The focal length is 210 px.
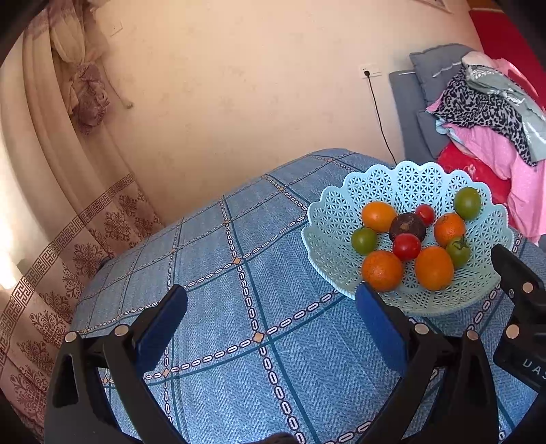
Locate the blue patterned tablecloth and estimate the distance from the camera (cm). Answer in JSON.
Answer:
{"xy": [239, 280], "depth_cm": 26.7}

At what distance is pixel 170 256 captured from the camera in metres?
0.375

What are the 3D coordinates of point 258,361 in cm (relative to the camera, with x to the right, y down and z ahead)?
(-1.1, 12.7, 16.8)

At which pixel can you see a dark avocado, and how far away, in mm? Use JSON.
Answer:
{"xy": [407, 226], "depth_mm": 180}

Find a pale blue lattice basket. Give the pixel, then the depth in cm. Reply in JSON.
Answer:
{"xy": [403, 181], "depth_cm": 23.2}

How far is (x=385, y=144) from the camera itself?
3.969 feet

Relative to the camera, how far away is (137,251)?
469mm

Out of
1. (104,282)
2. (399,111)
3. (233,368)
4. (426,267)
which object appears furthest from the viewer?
(399,111)

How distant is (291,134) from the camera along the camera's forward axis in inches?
42.12

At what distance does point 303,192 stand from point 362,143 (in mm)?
1084

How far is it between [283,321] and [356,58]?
1.418 metres

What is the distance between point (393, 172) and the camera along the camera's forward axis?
0.779 ft

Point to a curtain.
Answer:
[68,171]

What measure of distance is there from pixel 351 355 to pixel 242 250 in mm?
215

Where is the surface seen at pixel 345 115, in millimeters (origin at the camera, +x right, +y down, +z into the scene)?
(446, -655, 1073)

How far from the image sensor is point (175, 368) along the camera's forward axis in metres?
0.181

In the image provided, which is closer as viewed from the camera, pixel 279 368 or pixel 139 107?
pixel 279 368

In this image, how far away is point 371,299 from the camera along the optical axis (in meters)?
0.088

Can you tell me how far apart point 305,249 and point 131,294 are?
32.6 cm

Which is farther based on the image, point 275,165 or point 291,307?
point 275,165

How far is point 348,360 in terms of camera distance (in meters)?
0.138

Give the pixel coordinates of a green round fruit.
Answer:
(468, 202)
